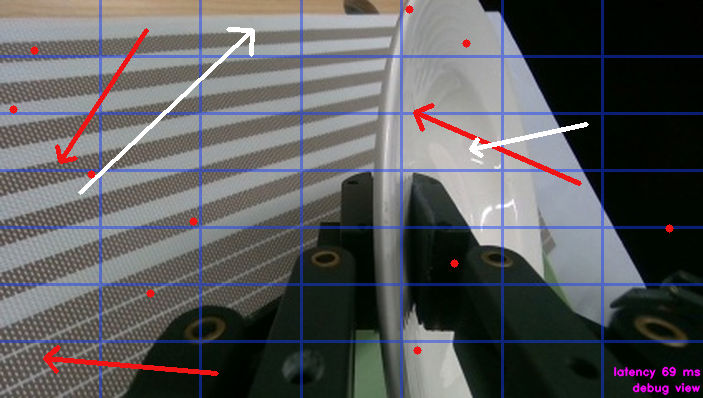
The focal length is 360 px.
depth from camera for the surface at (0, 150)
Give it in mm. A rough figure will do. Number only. 171
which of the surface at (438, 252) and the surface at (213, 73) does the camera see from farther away surface at (213, 73)
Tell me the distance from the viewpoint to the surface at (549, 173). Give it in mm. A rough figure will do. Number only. 448
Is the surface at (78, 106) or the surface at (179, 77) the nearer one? surface at (78, 106)
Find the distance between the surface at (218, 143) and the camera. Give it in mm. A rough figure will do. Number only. 230
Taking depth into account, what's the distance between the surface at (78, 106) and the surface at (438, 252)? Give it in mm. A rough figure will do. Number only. 212
